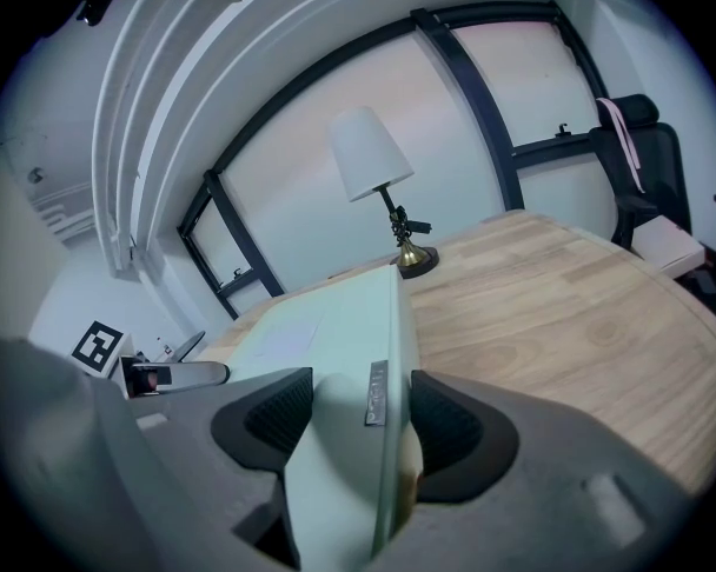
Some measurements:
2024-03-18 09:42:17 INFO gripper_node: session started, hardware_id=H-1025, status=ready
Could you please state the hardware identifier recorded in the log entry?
H-1025

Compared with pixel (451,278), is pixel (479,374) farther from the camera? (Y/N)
N.

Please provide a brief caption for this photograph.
Gripper holding a pale green object

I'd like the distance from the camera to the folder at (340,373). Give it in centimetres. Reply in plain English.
The folder at (340,373) lies at roughly 10.8 cm from the camera.

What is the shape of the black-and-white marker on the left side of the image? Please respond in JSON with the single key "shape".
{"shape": "square"}

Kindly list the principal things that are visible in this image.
The image shows a gripper, a pale green flat object, a wooden tabletop, a lamp, a black chair, dark-framed windows and a black-and-white square marker.

